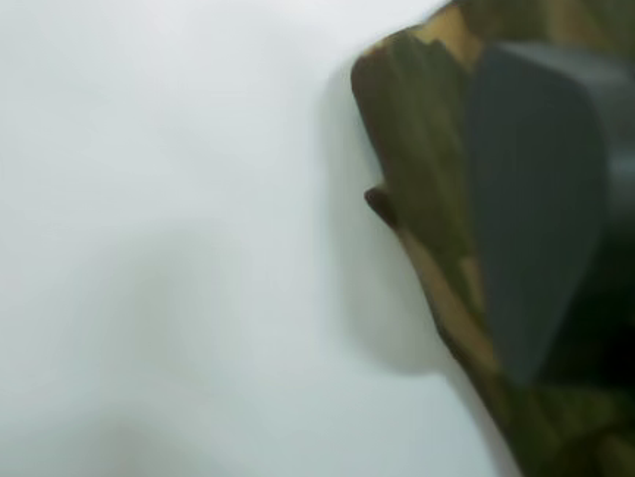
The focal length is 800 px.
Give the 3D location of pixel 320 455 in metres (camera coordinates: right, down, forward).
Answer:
(0.000, 0.062, 0.241)

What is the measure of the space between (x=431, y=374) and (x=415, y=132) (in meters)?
0.066

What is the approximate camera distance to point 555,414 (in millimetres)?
206

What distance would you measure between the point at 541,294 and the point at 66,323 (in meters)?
0.223

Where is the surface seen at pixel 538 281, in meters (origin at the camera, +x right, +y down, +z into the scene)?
(0.023, 0.004, 0.087)

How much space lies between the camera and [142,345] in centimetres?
26.4

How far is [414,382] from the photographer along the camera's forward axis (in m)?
0.223

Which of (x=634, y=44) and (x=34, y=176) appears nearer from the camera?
(x=634, y=44)

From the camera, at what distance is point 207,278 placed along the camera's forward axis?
0.810ft

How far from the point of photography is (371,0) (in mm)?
206

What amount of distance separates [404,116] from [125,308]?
0.398 feet

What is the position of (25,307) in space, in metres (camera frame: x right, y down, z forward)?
(-0.107, 0.025, 0.286)

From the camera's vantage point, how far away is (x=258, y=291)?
240 millimetres

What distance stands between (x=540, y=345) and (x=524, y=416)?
0.129m

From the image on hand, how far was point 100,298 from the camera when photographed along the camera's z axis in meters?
0.269

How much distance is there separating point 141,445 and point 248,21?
0.146m

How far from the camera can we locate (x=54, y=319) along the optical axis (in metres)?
0.280

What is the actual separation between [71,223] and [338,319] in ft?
0.335

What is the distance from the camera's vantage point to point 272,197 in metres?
0.231
